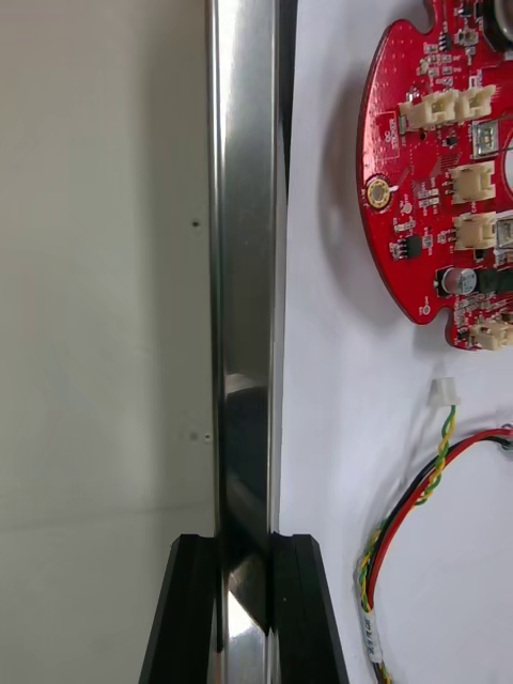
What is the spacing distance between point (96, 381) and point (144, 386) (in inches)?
0.55

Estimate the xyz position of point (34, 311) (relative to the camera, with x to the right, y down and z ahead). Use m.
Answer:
(-0.059, -0.008, 0.116)

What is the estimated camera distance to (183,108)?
0.361 feet

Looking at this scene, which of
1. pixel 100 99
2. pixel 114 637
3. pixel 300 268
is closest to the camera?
pixel 100 99

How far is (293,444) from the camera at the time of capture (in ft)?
0.463

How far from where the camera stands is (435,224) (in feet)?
0.425

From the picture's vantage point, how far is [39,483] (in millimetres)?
129

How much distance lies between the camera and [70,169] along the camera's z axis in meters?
0.109

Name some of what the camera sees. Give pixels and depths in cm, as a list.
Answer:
- board (444, 172): 12.6 cm

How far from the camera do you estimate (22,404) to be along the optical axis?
12.2cm

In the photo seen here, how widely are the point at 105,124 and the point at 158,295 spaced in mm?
46

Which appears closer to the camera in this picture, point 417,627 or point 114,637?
point 114,637

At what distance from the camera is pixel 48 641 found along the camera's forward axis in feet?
0.472

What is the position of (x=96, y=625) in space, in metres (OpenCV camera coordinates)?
(-0.053, 0.100, 0.146)

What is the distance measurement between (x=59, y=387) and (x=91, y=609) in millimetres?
82

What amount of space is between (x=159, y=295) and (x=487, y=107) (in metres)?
0.109

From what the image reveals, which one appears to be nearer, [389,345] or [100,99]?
[100,99]

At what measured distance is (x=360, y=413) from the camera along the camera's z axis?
14.3cm
